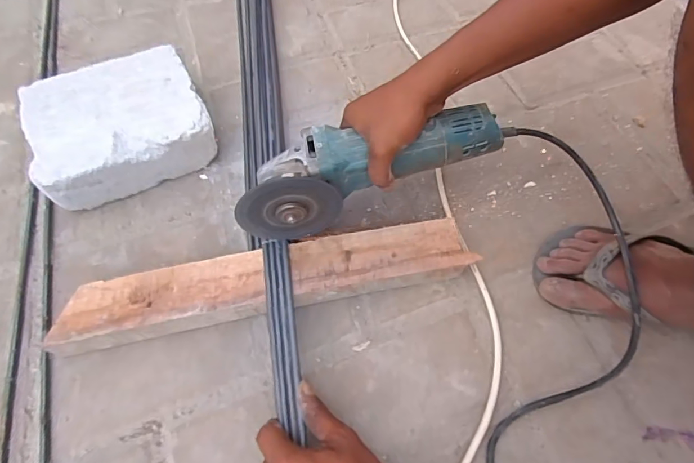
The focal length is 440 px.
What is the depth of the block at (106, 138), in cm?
55.2
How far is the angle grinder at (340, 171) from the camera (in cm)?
46.0
